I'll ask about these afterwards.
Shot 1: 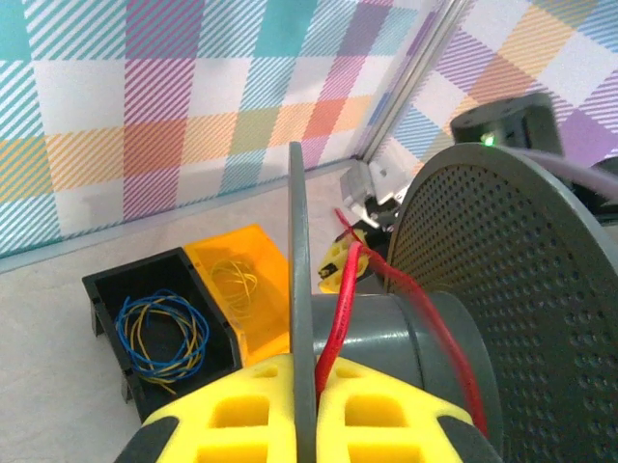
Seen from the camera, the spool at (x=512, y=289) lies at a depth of 0.11 meters.
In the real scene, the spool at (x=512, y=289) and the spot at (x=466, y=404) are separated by 0.04 meters, point to point.
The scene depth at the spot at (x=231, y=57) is 0.50 meters.
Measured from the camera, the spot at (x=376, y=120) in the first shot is 0.89 meters away.
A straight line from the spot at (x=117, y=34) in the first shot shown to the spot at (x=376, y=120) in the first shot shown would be 0.63 meters long.
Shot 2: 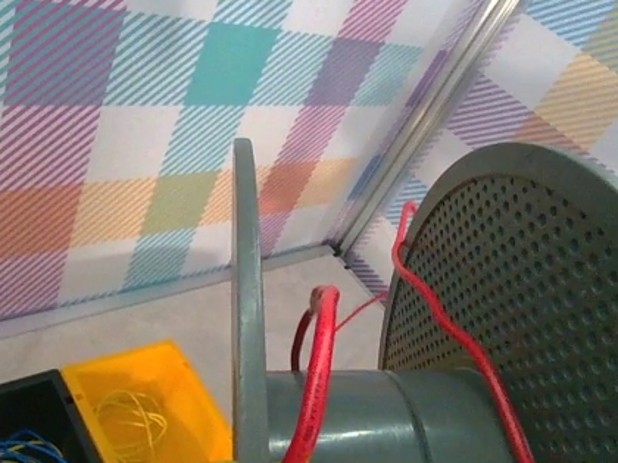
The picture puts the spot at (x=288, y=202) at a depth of 0.83 meters.
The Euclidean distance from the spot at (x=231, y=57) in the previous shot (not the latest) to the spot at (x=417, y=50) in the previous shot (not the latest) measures 0.45 meters.
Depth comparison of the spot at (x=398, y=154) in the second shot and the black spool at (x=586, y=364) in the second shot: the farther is the spot at (x=398, y=154) in the second shot.
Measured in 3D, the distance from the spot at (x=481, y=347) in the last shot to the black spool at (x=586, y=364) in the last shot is 0.04 meters.
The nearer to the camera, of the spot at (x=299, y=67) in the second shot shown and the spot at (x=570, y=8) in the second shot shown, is the spot at (x=299, y=67) in the second shot shown.
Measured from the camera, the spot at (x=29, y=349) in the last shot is 0.57 meters away.
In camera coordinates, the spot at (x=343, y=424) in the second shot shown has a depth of 0.13 meters.
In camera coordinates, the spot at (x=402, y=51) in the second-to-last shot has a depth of 0.76 meters.
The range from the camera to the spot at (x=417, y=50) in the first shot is 0.78 meters.
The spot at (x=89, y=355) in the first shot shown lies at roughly 0.44 meters from the camera.
